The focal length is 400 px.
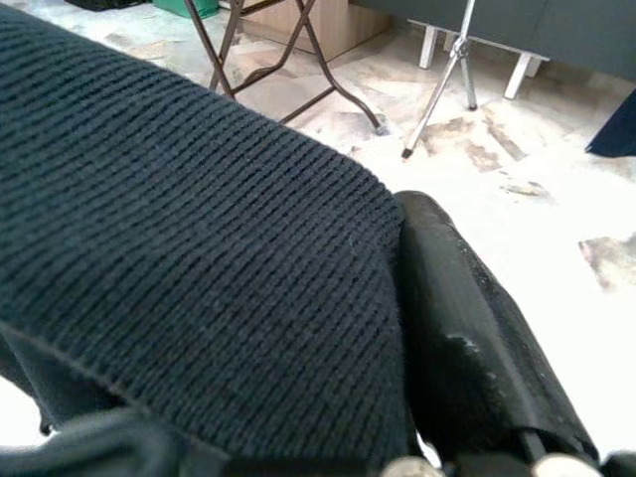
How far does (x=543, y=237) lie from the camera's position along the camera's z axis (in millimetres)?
1039

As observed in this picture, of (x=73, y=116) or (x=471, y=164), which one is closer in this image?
(x=73, y=116)

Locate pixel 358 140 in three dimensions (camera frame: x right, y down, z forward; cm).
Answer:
(12.5, -30.2, 131.0)

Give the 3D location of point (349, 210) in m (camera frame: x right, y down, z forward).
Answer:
(0.005, -0.004, 0.067)

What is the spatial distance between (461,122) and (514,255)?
59.4 centimetres

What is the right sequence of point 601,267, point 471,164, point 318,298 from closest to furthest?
point 318,298
point 601,267
point 471,164

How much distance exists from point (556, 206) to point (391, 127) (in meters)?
0.564

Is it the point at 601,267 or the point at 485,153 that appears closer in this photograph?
the point at 601,267

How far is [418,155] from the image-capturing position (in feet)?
4.147

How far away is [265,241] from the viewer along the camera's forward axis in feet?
0.200

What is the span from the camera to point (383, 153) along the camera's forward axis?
4.160 ft

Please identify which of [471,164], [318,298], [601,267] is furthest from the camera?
[471,164]

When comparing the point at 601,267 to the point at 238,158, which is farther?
the point at 601,267

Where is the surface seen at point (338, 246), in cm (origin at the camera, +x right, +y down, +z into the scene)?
(0.3, 0.2, 6.3)

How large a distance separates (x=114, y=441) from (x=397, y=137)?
1.347 metres

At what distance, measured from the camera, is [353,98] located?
131.4 cm

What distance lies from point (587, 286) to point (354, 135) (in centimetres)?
78.7

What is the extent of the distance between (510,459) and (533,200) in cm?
122.5

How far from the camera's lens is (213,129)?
0.220 ft

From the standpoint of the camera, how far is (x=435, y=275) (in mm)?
63

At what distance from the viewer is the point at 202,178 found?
63 mm

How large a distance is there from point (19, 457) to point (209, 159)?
55mm

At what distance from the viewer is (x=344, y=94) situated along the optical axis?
1.322m
